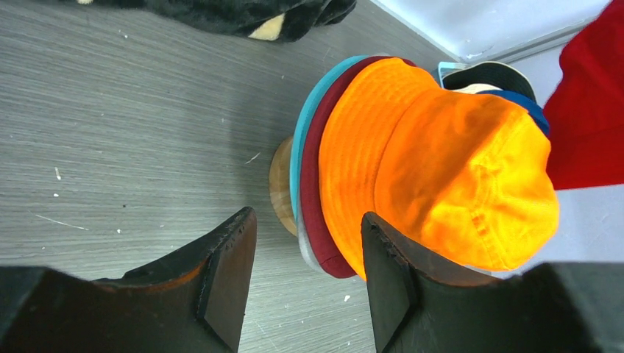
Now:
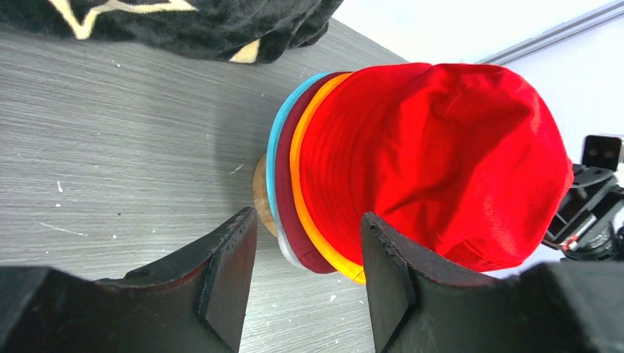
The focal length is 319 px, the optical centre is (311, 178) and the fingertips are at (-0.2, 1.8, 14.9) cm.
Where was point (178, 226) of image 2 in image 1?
[188, 220]
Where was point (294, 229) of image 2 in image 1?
[317, 228]
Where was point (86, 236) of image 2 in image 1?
[87, 230]
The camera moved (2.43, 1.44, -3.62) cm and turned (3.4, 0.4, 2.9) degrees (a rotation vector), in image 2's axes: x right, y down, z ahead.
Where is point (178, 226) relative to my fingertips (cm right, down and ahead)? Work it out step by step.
Match in image 1: (188, 220)
Lens distortion: small
With the camera's turn undone = (188, 220) rotated by (-3.4, -0.4, -2.9) degrees = (187, 246)
Shift in y = 246 - 226 = 20 px
Pixels from centre = 246 - 178 = 68 px
Depth = (focal length * move down - pixels from centre * move ahead) / shift = (319 * 1.44 - 68 * (-3.62)) / 20 = (459.36 - (-246.16)) / 20 = 705.52 / 20 = 35.3 cm
Right of the camera = (x - centre x) * depth / focal length = (178 - 311) * 35.3 / 319 = -14.7 cm
Down from the camera = (y - centre y) * depth / focal length = (226 - 178) * 35.3 / 319 = 5.3 cm
From the fingertips = (right, down, depth) - fingertips = (-14.7, 5.3, 35.3) - (-0.2, 1.8, 14.9) = (-14.5, 3.5, 20.4) cm
Would the fingertips close on that exact spot? no
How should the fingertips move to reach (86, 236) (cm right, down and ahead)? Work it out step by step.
Match in image 1: (87, 230)
Lens distortion: small
With the camera's turn undone = (87, 230) rotated by (-3.4, -0.4, -2.9) degrees = (84, 262)
Shift in y = 262 - 236 = 26 px
Pixels from centre = 262 - 178 = 84 px
Depth = (focal length * move down - pixels from centre * move ahead) / shift = (319 * 1.44 - 84 * (-3.62)) / 26 = (459.36 - (-304.08)) / 26 = 763.44 / 26 = 29.4 cm
Right of the camera ≈ -21.1 cm
Down from the camera ≈ 5.4 cm
From the fingertips = (right, down, depth) - fingertips = (-21.1, 5.4, 29.4) - (-0.2, 1.8, 14.9) = (-20.9, 3.6, 14.5) cm
Would the fingertips close on that exact spot? no
